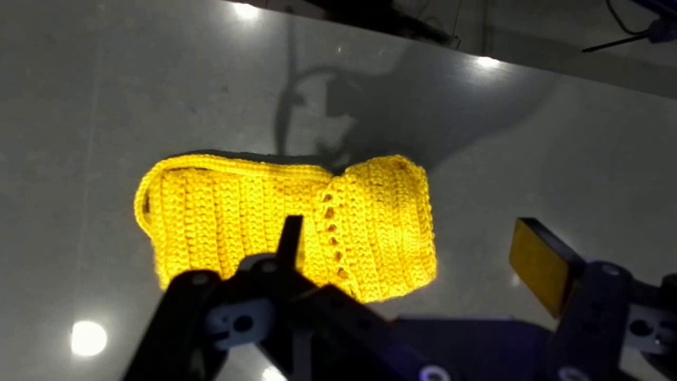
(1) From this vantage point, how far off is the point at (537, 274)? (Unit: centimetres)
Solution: 14.2 cm
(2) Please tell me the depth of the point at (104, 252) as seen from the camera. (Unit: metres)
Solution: 0.388 m
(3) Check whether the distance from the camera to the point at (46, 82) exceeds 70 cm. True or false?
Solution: false
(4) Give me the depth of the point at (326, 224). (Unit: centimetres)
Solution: 36.4 cm
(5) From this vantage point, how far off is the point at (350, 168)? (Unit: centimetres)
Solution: 36.3 cm
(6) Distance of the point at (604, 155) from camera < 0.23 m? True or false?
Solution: false
